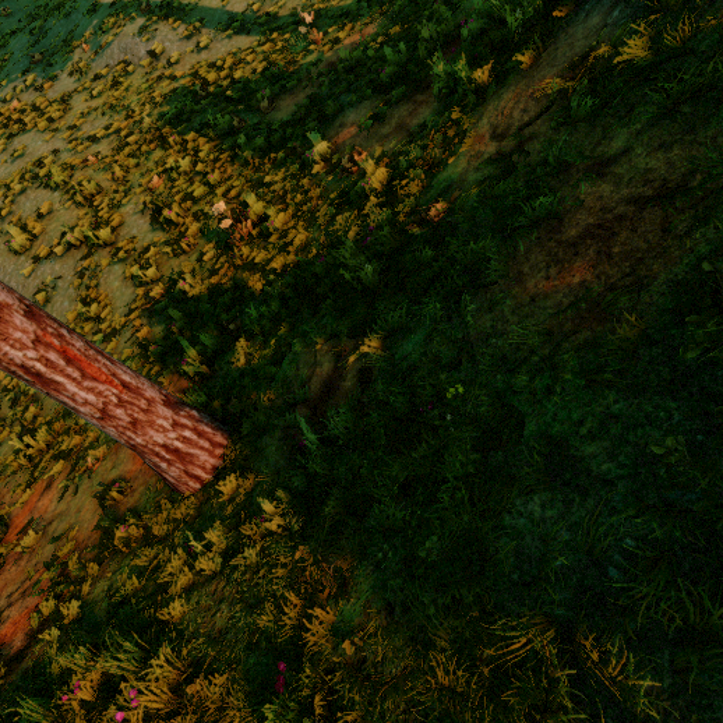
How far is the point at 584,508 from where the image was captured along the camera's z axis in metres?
2.05

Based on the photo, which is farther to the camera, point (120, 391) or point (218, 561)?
point (120, 391)

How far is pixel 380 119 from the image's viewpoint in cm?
698

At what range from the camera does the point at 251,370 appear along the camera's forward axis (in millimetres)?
5384

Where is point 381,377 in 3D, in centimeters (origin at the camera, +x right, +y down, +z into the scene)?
(16, 13, 371)

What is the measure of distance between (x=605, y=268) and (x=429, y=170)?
2.86m

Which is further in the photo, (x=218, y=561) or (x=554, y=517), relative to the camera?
(x=218, y=561)

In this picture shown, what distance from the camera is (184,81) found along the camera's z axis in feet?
40.8

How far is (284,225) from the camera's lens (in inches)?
284

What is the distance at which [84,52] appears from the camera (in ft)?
48.4

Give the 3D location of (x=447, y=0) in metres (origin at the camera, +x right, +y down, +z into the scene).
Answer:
(1.42, -6.03, 7.63)

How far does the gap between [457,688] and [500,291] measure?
232cm

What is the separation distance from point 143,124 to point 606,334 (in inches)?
500

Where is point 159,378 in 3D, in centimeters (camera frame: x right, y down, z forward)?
(-311, 27, 674)

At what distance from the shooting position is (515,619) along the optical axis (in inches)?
79.1

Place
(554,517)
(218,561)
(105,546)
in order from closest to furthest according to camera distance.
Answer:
(554,517), (218,561), (105,546)

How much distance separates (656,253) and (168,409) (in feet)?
13.8

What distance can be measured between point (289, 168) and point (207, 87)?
6.04 m

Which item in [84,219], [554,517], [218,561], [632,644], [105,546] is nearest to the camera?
[632,644]

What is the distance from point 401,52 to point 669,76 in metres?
5.88

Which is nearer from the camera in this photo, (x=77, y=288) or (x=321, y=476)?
(x=321, y=476)

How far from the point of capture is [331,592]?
285cm

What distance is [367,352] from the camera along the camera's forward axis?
4.05m
